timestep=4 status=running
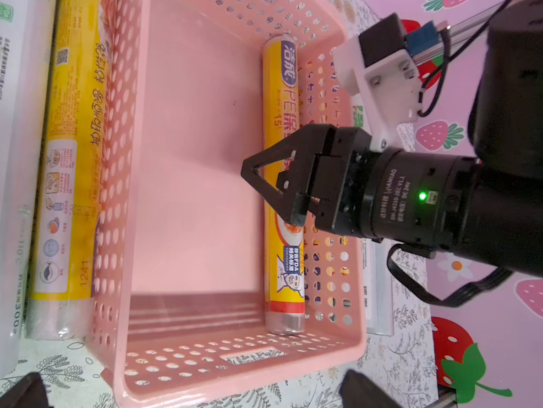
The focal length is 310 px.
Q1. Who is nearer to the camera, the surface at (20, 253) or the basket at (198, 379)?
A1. The surface at (20, 253).

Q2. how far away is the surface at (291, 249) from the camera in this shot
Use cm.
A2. Around 32.7 centimetres.

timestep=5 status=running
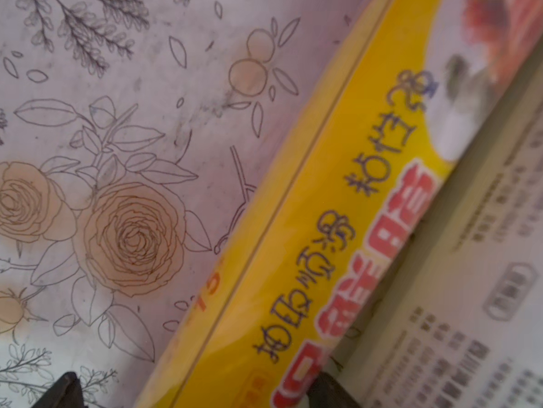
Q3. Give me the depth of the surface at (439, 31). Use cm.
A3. Around 7.8 centimetres.

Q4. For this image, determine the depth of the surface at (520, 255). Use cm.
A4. Around 8.7 centimetres.

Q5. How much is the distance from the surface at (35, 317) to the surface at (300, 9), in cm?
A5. Around 13.5 centimetres.

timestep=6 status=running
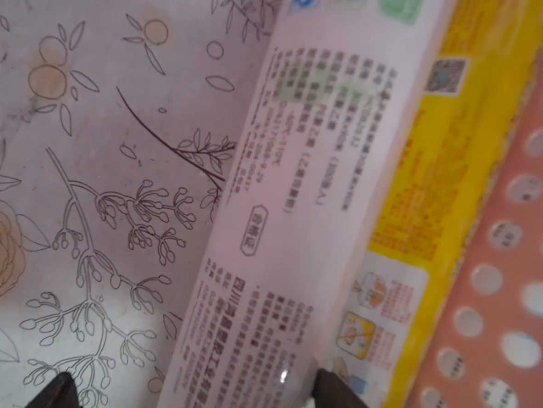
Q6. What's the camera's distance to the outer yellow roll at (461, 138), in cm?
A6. Around 10.7 centimetres.

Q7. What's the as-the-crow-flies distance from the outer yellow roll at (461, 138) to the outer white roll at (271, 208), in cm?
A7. Around 6.3 centimetres.

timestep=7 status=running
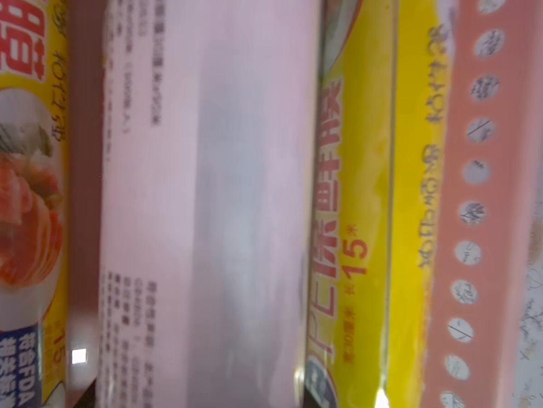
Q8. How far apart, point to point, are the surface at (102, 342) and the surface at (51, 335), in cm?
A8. Around 4.5 centimetres.

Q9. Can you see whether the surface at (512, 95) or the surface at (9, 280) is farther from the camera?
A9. The surface at (512, 95).

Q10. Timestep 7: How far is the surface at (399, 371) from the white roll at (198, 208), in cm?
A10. Around 10.1 centimetres.

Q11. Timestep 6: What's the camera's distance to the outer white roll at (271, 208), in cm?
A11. Around 8.5 centimetres.

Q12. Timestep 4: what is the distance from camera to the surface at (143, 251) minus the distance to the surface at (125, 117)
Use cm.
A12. Around 6.9 centimetres.

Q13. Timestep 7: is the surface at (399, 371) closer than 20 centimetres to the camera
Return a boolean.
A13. True

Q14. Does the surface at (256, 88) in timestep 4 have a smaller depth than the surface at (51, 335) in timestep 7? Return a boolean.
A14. False

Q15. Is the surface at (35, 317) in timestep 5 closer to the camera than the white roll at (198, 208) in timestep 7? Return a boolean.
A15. False

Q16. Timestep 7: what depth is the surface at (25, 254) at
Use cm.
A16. Around 8.1 centimetres.

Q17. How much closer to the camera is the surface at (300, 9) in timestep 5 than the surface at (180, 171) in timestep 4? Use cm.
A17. 17.1 centimetres.

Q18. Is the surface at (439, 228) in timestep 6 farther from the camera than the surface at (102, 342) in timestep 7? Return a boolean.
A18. True

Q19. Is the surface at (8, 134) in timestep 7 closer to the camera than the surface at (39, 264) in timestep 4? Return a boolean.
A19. True

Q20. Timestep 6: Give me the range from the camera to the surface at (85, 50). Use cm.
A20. Around 9.7 centimetres.

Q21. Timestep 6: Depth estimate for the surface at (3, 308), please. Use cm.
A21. Around 9.7 centimetres.

